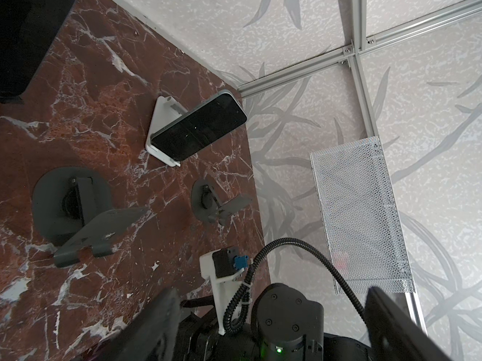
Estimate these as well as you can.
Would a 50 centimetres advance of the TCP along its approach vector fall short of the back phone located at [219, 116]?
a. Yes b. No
b
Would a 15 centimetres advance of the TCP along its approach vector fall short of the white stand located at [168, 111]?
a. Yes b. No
a
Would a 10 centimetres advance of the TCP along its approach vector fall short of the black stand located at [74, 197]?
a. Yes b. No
a
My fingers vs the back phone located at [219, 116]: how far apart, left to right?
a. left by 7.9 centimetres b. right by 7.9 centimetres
a
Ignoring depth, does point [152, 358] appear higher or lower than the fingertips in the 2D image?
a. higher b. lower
b
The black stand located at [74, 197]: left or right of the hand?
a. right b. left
b
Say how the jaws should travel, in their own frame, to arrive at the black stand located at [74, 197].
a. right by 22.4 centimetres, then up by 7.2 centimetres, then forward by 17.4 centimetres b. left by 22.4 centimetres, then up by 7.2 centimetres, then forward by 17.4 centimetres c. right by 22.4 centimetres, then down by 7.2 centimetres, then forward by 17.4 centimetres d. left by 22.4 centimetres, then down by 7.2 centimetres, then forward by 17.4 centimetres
d
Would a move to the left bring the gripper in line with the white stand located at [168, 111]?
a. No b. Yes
b
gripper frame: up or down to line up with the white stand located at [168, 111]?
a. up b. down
b
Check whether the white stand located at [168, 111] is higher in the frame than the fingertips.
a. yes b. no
a
